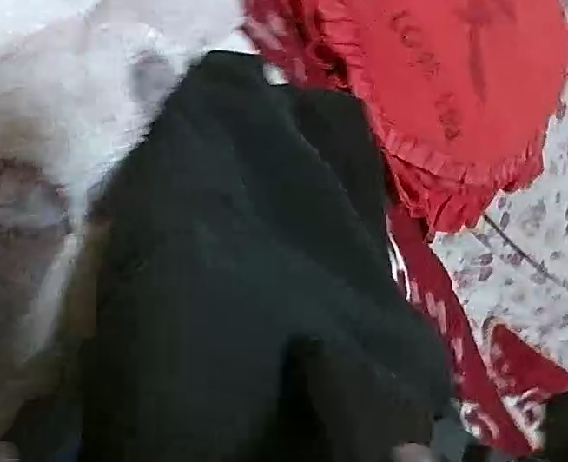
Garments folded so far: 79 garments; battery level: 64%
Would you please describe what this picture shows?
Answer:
A large piece of black fabric fills the middle of the view, with a red, ruffle-edged item with dark writing on it at the upper right and white, red and patterned fabrics around them.
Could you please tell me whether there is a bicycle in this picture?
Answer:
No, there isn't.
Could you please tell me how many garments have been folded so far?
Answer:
So far, 79 garments have been folded.
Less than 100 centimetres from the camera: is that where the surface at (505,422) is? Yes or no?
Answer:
yes
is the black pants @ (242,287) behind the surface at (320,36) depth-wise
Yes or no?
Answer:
no
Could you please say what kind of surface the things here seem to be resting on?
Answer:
They seem to be resting on a layer of patterned and plain fabrics.
